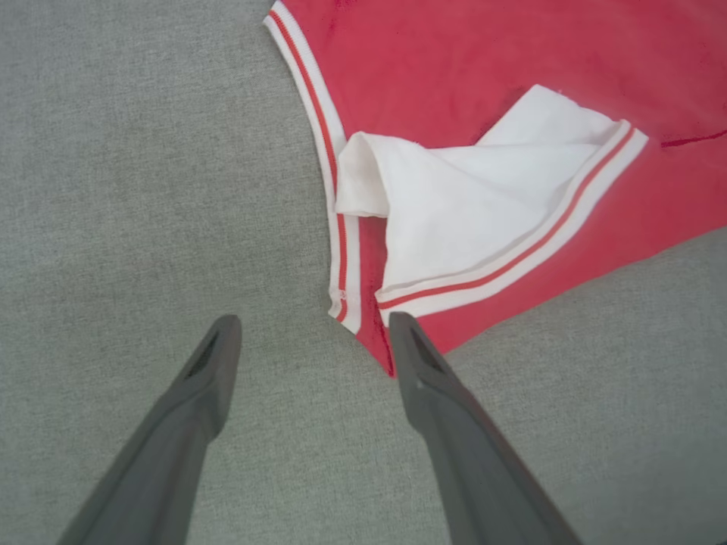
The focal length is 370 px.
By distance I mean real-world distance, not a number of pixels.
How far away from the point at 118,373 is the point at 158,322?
0.032 meters

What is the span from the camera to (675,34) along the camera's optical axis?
220mm

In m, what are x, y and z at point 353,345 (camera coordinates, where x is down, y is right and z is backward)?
(0.037, -0.005, -0.188)

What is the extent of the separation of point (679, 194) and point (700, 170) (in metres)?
0.019

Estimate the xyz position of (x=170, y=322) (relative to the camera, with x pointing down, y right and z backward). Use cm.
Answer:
(2.5, -9.4, -17.2)

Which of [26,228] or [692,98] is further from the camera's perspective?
[692,98]

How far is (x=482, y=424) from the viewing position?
71 mm

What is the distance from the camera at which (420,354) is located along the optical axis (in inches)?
3.51

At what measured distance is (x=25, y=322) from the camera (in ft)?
0.528

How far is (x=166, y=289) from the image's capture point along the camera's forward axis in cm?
17.2

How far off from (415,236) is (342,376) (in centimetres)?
7.8

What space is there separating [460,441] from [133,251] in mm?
171

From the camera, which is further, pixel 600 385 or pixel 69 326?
pixel 600 385

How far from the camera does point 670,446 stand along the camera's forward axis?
0.222m

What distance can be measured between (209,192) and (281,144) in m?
0.044

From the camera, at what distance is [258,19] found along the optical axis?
0.626 ft

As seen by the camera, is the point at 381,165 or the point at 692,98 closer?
the point at 381,165

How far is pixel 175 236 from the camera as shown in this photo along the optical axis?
0.174 m

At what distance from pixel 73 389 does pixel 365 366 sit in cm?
14.4

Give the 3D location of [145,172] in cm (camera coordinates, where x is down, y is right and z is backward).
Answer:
(-5.1, -11.0, -17.4)

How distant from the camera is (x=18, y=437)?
16.1cm
